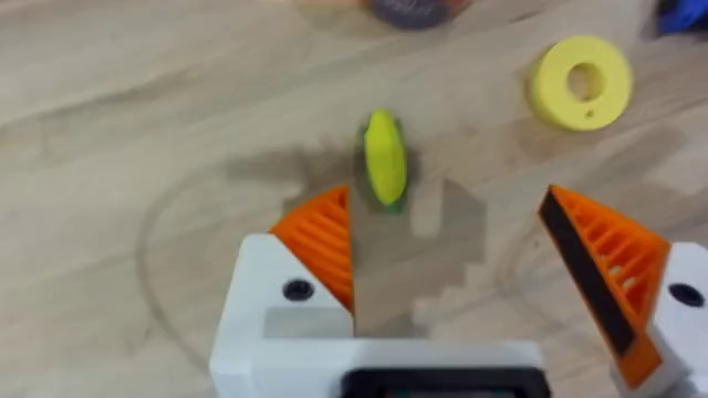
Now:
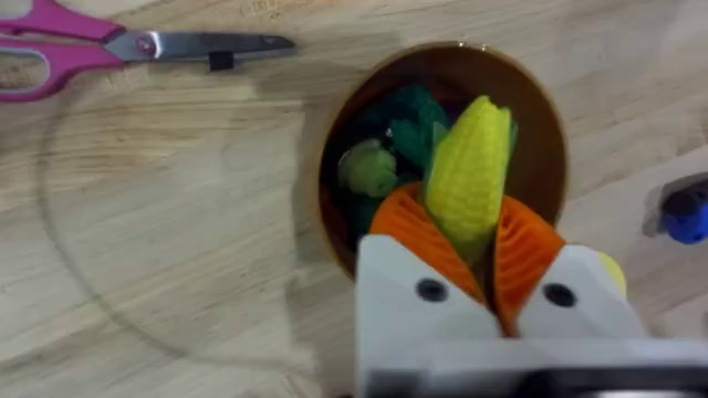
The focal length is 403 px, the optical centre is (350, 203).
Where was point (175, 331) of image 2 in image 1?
[252, 98]
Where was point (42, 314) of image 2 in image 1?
[161, 78]
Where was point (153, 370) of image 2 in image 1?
[235, 126]
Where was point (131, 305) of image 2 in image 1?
[222, 77]
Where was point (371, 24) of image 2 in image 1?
out of view
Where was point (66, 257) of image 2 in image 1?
[180, 40]
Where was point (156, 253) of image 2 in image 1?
[241, 41]
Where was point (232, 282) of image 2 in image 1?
[295, 66]
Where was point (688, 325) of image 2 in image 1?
[688, 133]
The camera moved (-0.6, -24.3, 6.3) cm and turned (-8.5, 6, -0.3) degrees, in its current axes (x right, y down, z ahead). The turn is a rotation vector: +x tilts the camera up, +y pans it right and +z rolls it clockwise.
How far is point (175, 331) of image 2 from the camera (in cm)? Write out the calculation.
In image 1: (252, 98)
Lens distortion: small
Without the rotation = (252, 98) rotated by (8.5, -6, 0.3) degrees = (200, 26)
Disparity in y = 26 − 331 = -305 px
Pixels from centre = 26 − 203 = -177 px
Depth = (focal length × move down − pixels from centre × move ahead) / disparity = (403 × (-24.3) − (-177) × 6.3) / (-305) = (-9792.9 − (-1115.1)) / (-305) = -8677.8 / (-305) = 28.5 cm
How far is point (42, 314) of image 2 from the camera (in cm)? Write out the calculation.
In image 1: (161, 78)
Lens distortion: small
Without the rotation = (161, 78) rotated by (8.5, -6, 0.3) degrees = (93, -3)
Disparity in y = -3 − 314 = -317 px
Pixels from centre = -3 − 203 = -206 px
Depth = (focal length × move down − pixels from centre × move ahead) / disparity = (403 × (-24.3) − (-206) × 6.3) / (-317) = (-9792.9 − (-1297.8)) / (-317) = -8495.1 / (-317) = 26.8 cm
